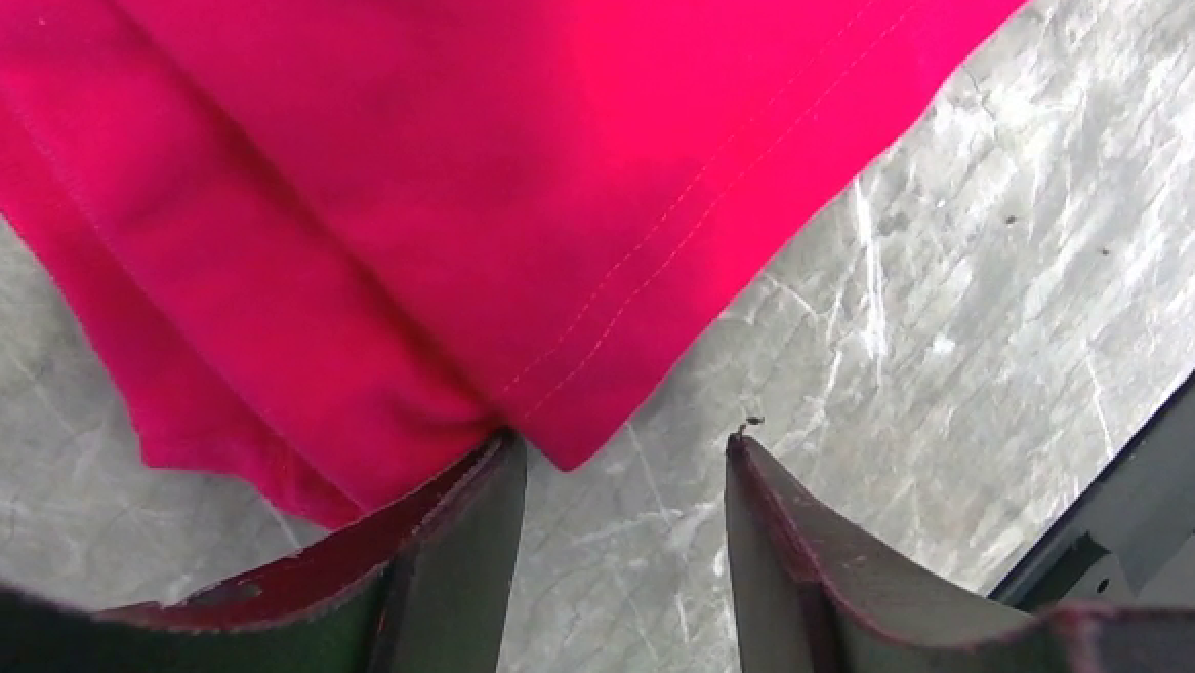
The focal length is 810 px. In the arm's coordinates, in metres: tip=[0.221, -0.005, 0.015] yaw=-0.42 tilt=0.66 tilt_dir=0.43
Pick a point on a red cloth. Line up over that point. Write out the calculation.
Red cloth: at (398, 154)
Going straight down, the gripper lands at: (614, 444)
Offset right in the picture ≈ -0.033 m
Offset up in the picture ≈ 0.055 m
Picture right, in the arm's axes = (cos(yaw), sin(yaw)) = (cos(-0.42), sin(-0.42)) = (0.913, -0.408)
Picture up, in the arm's axes = (-sin(yaw), cos(yaw)) = (0.408, 0.913)
Move = offset right × picture right + offset up × picture up = -0.033 × (0.913, -0.408) + 0.055 × (0.408, 0.913) = (-0.008, 0.064) m
Target = tip + move = (0.221, -0.005) + (-0.008, 0.064) = (0.213, 0.059) m
Distance to move = √((-0.008)² + 0.064²) = 0.064 m
Lined up before the move (within 0.02 m)? 0.064 ≥ 0.02, so no
